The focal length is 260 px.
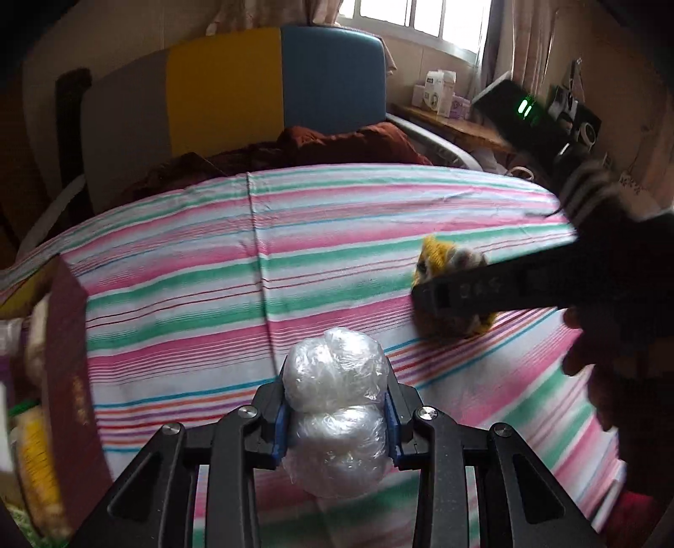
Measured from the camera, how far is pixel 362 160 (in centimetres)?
42.5

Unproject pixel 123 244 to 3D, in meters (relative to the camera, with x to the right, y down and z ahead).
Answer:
(-0.236, -0.057, 0.212)

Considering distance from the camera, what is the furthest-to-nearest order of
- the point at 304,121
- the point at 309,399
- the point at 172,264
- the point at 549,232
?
the point at 304,121 → the point at 549,232 → the point at 172,264 → the point at 309,399

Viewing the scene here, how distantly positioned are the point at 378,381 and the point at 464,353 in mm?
99

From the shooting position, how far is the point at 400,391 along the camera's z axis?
0.092 meters

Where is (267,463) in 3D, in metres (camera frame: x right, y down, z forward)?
(-0.020, 0.050, 0.063)

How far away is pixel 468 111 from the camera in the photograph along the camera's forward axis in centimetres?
95.5

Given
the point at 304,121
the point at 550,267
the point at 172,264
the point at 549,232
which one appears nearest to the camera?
the point at 550,267

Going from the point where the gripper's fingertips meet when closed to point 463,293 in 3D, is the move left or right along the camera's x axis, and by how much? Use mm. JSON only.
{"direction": "right", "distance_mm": 52}

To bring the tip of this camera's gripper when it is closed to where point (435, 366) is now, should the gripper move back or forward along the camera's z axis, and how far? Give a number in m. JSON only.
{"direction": "forward", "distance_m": 0.023}

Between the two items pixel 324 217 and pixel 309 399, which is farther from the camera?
pixel 324 217

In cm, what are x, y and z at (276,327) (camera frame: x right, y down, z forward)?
(-3.8, 2.0, 16.4)

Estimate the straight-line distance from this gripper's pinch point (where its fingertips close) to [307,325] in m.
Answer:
0.044

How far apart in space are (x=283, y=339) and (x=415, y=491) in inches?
4.68

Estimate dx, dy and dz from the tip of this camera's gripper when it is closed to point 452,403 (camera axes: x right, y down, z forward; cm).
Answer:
(7.1, 3.0, 0.6)

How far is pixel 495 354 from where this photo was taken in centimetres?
16.1

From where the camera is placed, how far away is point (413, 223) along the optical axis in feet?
0.860

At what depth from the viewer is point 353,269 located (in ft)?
0.675

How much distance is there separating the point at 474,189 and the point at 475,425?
379 mm

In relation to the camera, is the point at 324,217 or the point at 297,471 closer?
the point at 297,471

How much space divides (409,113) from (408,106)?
13.3 cm

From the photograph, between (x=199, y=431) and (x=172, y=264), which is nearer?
(x=199, y=431)

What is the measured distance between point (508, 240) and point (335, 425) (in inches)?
12.16

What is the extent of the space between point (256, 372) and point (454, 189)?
375 mm

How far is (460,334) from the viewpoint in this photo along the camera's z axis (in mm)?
169

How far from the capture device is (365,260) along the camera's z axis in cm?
21.5

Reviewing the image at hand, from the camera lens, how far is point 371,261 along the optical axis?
8.45 inches
